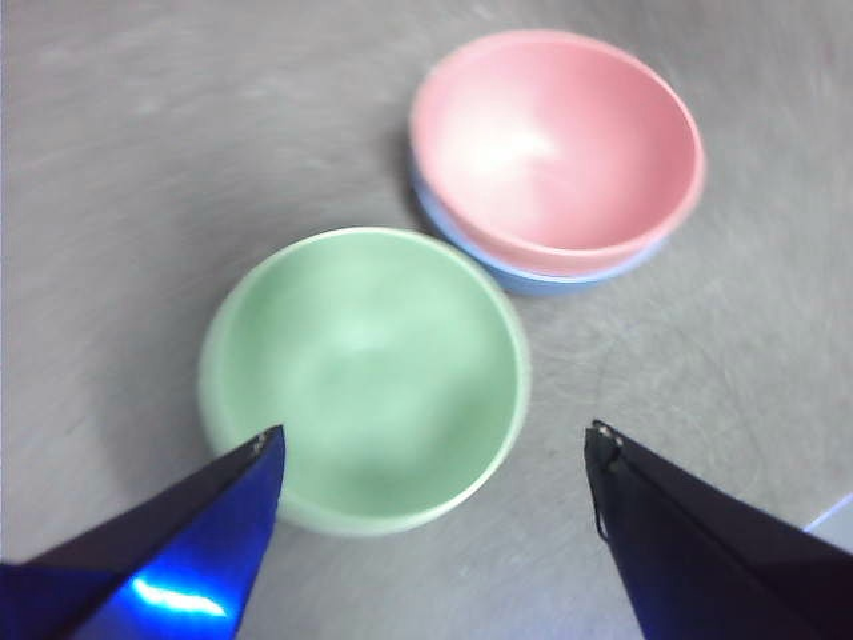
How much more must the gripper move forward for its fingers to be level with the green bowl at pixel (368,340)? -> About 23.1 cm along the axis.
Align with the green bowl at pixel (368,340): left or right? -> Easy: left.
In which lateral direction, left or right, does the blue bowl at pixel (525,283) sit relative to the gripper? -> The answer is right.
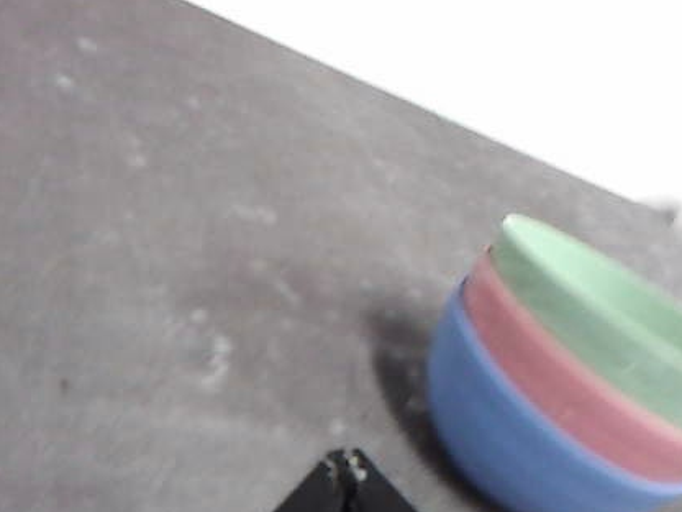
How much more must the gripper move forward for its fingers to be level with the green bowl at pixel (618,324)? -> About 16.8 cm along the axis.
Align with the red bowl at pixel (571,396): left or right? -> Easy: right.
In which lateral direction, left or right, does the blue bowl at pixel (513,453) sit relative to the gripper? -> The answer is right.
